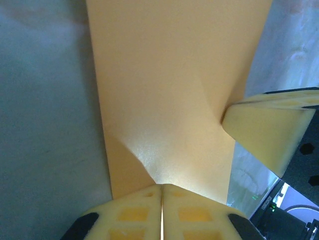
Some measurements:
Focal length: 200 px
The camera's distance to the paper seen at (169, 90) comes out to 7cm.
From the spot at pixel (77, 212) to the paper seen at (169, 90) it is 5cm.
The spot at pixel (230, 104) lies at a distance from the spot at pixel (99, 11) of about 9cm.
The estimated distance from the spot at pixel (284, 178) to the spot at pixel (193, 22) is 8cm.
The spot at pixel (314, 174) sits deeper in the scene than the spot at pixel (99, 11), by 4cm.
